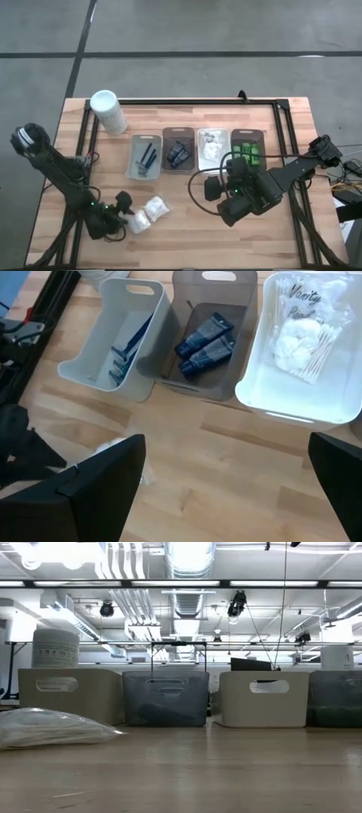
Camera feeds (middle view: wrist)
Query: fingertips to the blue razors at pixel (124, 350) under 200 mm?
Result: No
Query: fingertips to the dark sachets at pixel (205, 343) under 200 mm?
Result: No
